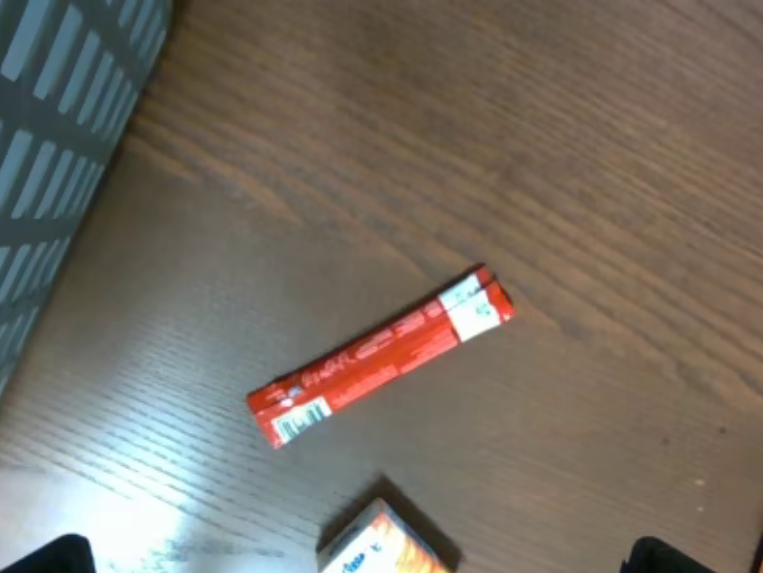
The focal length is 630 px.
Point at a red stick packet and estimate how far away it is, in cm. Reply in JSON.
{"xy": [471, 308], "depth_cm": 35.8}
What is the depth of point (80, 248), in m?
0.339
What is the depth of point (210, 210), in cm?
34.3
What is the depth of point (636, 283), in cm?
37.3
